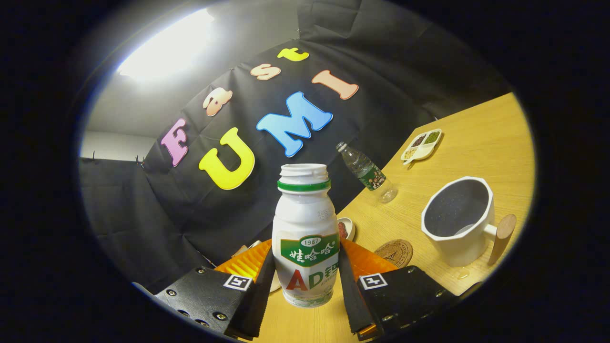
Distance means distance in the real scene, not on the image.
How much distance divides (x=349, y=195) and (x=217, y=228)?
0.706 m

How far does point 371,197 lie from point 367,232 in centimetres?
16.7

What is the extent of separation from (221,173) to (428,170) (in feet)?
2.733

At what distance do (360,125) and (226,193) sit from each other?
0.759 meters

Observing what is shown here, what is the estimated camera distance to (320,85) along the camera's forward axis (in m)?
0.707

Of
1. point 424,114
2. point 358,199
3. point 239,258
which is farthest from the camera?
point 424,114

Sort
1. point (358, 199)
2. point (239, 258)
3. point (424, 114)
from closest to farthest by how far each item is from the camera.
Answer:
point (239, 258)
point (358, 199)
point (424, 114)

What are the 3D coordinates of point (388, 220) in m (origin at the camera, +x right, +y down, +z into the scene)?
(0.169, 0.107, 0.295)

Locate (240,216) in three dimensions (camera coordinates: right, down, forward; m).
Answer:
(-0.337, 0.214, 0.686)

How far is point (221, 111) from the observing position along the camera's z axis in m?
0.709

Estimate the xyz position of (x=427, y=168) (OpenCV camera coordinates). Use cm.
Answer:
(30.7, -2.8, 32.5)

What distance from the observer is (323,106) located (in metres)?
0.705

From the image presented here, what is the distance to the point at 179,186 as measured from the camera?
0.684m

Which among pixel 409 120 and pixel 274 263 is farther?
pixel 409 120

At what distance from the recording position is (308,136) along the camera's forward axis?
2.300 ft

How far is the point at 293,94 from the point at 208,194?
745 mm

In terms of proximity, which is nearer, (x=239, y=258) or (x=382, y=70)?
(x=239, y=258)

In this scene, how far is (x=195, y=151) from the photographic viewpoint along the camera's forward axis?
697 mm

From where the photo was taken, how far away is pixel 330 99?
70.4 centimetres

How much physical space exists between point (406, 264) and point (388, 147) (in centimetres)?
67.1

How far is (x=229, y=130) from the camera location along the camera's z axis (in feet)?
2.307

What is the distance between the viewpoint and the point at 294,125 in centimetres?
70.3
